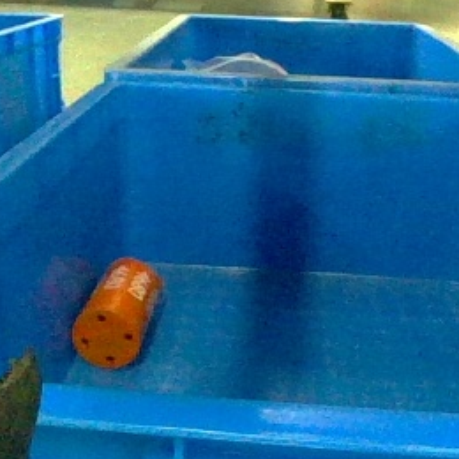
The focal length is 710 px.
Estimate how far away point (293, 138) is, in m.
0.56
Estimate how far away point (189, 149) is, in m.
0.57
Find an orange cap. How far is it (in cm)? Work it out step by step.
Location: (115, 315)
Edge pixels: (97, 365), (135, 260)
Apparent span = √((135 - 97)² + (365 - 260)²) = 112 px
True span ≈ 7.7 cm
Depth = focal length × true span / apparent span = 710 × 7.7 / 112 = 48.8 cm
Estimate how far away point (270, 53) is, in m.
0.99
